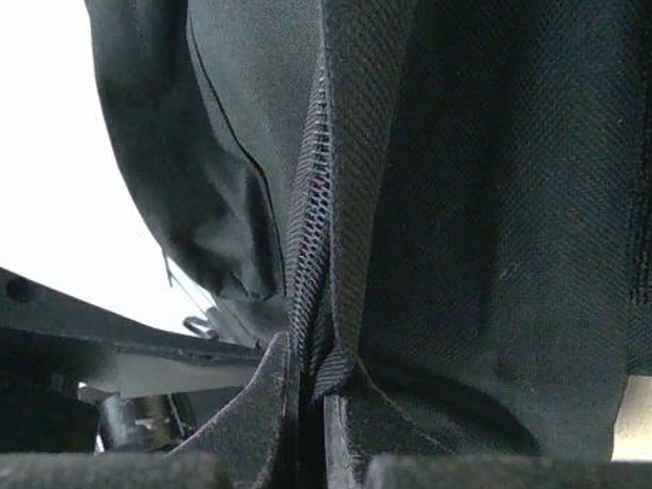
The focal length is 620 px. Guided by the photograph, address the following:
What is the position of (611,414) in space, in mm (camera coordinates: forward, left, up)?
(149, -70, -42)

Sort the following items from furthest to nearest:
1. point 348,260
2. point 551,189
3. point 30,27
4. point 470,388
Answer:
point 30,27 → point 470,388 → point 551,189 → point 348,260

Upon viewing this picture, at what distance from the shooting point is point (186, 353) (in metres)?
0.182

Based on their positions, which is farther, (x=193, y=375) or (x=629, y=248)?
(x=193, y=375)

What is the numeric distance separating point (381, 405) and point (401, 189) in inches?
2.19

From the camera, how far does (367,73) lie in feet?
0.309

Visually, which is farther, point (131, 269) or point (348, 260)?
point (131, 269)

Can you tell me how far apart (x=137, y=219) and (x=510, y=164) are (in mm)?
693

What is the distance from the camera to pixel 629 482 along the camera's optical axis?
1.30 inches

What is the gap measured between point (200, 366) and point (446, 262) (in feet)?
0.272

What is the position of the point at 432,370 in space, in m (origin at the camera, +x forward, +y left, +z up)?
(0.156, -0.027, -0.032)

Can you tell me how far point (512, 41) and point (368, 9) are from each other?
44 mm

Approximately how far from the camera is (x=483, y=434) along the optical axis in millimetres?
159

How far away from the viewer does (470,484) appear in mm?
33

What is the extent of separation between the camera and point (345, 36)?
9.0 cm

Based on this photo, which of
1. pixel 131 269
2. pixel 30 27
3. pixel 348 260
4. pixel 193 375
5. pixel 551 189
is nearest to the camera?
pixel 348 260

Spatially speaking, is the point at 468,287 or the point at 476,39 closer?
the point at 476,39

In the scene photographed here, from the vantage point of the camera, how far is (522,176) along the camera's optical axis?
13.2 cm

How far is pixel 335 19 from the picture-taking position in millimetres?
88

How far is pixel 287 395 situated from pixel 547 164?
0.073 metres

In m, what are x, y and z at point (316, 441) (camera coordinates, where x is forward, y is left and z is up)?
(0.102, 0.002, -0.033)

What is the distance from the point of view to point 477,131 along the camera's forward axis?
131 mm

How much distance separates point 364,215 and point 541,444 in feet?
0.326
